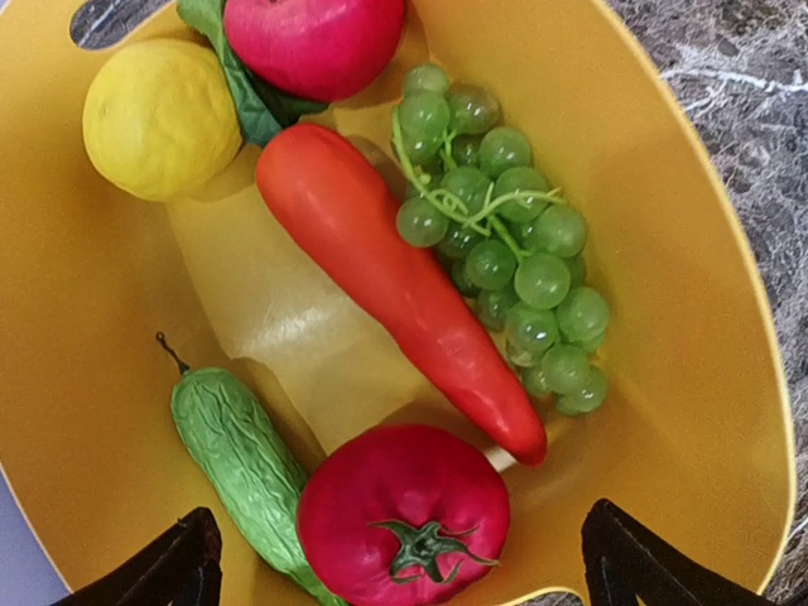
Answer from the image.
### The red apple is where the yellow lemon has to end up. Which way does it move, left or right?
right

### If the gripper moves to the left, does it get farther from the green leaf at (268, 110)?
no

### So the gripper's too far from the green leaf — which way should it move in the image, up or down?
up

